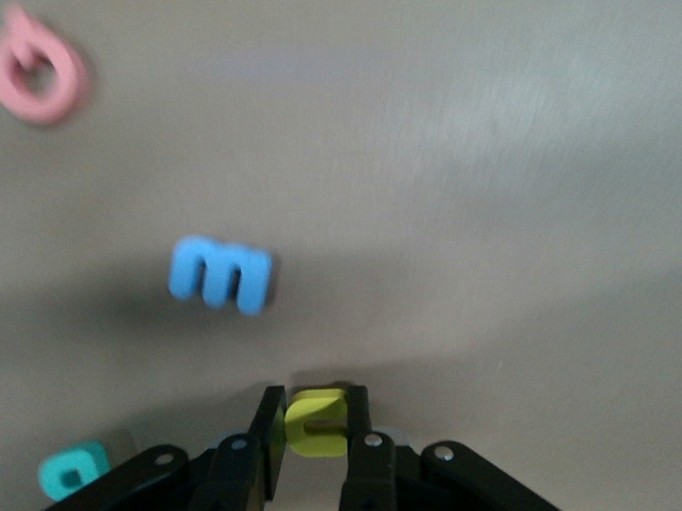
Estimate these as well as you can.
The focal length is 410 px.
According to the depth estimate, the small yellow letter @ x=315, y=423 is 15 centimetres from the camera.
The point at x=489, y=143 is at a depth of 16 centimetres.
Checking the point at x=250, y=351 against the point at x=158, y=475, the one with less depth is the point at x=158, y=475.
